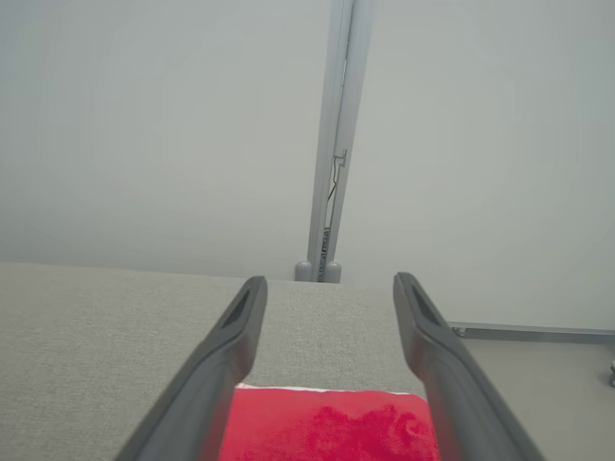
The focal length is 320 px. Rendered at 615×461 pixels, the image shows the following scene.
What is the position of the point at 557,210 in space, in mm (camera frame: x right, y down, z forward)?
(549, -46, 660)

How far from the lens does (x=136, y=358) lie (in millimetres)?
289

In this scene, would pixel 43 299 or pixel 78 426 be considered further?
pixel 43 299

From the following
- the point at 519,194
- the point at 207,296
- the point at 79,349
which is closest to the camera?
the point at 79,349

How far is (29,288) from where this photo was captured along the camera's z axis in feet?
1.24

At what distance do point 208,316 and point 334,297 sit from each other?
16.5cm

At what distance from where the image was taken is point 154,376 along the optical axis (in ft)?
0.90

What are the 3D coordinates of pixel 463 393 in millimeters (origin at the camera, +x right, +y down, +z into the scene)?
(33, 35, 63)

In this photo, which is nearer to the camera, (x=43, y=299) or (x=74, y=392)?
(x=74, y=392)

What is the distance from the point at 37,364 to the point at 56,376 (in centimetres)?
2.6

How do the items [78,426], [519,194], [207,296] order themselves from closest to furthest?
[78,426] → [207,296] → [519,194]

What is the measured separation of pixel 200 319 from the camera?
35.0 cm

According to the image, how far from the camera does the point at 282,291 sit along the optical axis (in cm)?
42.3

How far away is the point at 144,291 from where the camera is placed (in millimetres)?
392

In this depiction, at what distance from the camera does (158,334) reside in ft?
1.06

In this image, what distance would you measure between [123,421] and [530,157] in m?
0.77

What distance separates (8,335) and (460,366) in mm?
404

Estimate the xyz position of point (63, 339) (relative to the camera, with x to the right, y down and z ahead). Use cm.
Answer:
(-23.5, 10.5, 30.4)

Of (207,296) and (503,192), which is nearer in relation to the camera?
(207,296)

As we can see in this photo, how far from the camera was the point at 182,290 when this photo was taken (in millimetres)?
401

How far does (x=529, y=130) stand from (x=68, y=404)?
31.15 inches

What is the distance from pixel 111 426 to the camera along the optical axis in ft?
0.75

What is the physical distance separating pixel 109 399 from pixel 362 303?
0.29m
